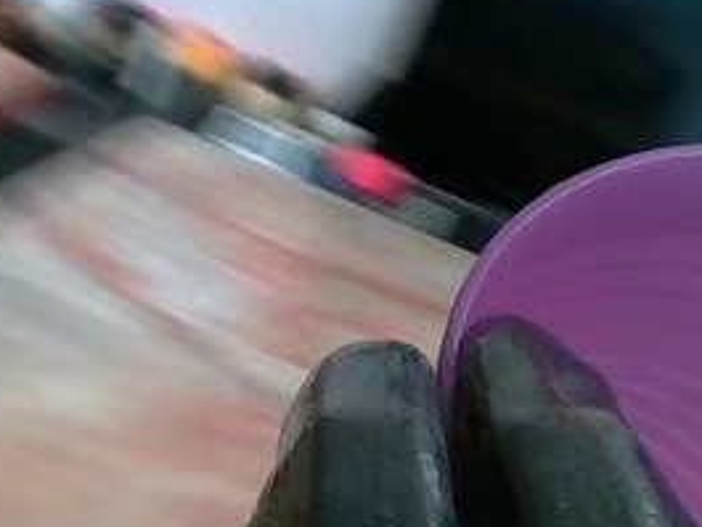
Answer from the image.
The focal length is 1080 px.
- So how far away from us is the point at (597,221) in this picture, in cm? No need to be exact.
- It's roughly 11 cm from the lens.
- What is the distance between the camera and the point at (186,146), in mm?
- It's 725 mm away.
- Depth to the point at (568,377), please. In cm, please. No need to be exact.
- Depth: 8 cm.
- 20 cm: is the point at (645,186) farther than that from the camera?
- no
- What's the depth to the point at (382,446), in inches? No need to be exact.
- I'd estimate 3 in.
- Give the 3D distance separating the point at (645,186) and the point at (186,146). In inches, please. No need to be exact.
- It comes to 25 in.
